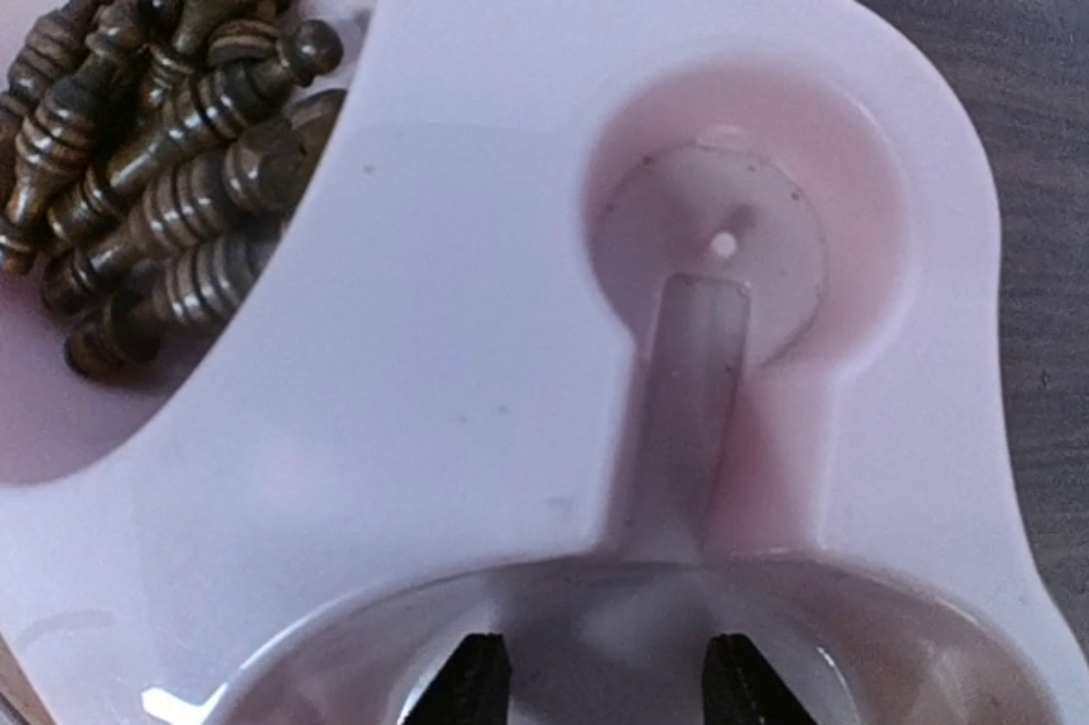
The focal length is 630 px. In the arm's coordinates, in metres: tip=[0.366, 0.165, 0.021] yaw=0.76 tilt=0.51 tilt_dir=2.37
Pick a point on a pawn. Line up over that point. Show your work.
Pawn: at (197, 291)
Where the gripper would land: (607, 664)
Gap right in the image ≈ -0.067 m
Gap up in the image ≈ 0.061 m
Image right, in the arm's axes = (cos(yaw), sin(yaw)) = (cos(0.76), sin(0.76)) = (0.725, 0.689)
Image up, in the arm's axes = (-sin(yaw), cos(yaw)) = (-0.689, 0.725)
Move = gap right × image right + gap up × image up = -0.067 × (0.725, 0.689) + 0.061 × (-0.689, 0.725) = (-0.091, -0.002) m
Target = tip + move = (0.366, 0.165) + (-0.091, -0.002) = (0.275, 0.163) m
Length of the move = √((-0.091)² + (-0.002)²) = 0.091 m
Lined up already (within 0.02 m)? 0.091 ≥ 0.02, so no
